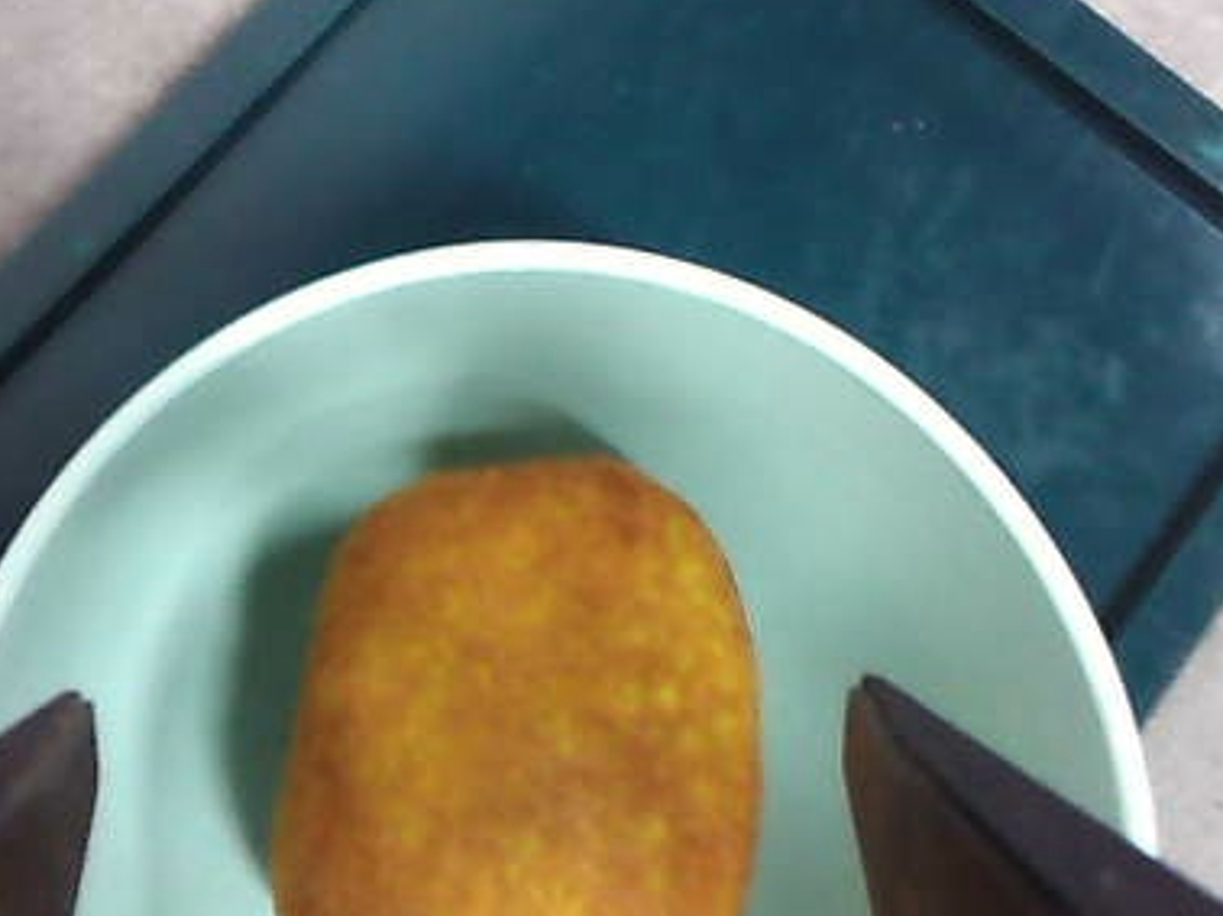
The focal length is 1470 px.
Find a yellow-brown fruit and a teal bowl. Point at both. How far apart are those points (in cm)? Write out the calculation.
Yellow-brown fruit: at (519, 771), depth ≈ 15.5 cm
Teal bowl: at (69, 571), depth ≈ 15.4 cm
Offset across the image ≈ 5.2 cm
Depth offset = 15.5 - 15.4 = 0.1 cm
Total distance = sqrt(offset across the image^2 + depth offset^2) = sqrt(5.2^2 + 0.1^2) = 5.2 cm
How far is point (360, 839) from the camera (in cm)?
15.6
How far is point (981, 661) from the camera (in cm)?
16.3
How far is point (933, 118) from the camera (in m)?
0.229
